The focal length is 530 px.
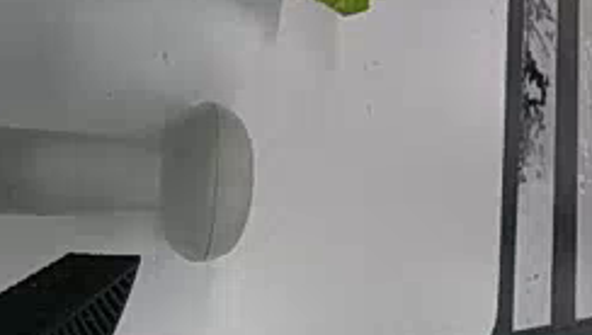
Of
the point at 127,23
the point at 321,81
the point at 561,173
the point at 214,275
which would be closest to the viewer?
the point at 127,23

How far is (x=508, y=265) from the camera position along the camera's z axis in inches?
85.42

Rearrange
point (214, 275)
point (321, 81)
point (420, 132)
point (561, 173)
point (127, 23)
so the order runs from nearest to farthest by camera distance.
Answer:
point (127, 23)
point (214, 275)
point (321, 81)
point (420, 132)
point (561, 173)

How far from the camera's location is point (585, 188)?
2834mm

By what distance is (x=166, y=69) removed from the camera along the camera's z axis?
0.892 feet

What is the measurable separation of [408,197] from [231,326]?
0.589ft

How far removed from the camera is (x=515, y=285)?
2213 millimetres

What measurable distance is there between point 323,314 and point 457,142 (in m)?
0.206

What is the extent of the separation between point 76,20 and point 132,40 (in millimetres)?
27

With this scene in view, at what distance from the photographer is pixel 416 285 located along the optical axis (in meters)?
0.424

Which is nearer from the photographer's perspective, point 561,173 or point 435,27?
point 435,27

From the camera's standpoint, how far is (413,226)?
1.378ft

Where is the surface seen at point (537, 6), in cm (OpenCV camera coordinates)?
(117.1, -78.2, 242.8)

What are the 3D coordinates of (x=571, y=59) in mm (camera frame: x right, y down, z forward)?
(1490, -583, 2723)

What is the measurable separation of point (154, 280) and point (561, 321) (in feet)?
9.004

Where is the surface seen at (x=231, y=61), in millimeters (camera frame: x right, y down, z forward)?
(-37, -61, 299)

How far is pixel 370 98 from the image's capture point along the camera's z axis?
1.255 ft

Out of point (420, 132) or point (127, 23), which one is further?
point (420, 132)

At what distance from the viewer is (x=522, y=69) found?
7.543 feet

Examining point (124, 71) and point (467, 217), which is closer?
point (124, 71)

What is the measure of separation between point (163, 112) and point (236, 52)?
5.9 cm

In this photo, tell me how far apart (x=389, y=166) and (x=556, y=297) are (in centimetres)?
249.8

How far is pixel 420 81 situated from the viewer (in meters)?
0.427
